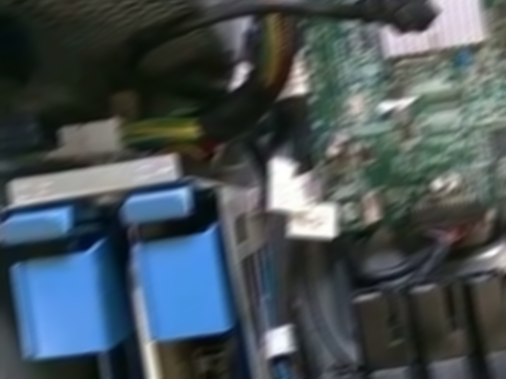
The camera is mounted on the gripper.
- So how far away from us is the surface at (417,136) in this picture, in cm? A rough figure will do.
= 32
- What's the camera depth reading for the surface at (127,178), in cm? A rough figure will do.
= 19
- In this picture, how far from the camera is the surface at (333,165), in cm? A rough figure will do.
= 32
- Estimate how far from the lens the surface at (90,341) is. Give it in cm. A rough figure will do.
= 19
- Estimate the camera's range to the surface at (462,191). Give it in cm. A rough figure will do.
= 32
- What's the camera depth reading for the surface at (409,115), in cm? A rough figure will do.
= 32
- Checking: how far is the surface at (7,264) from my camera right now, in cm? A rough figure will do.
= 20
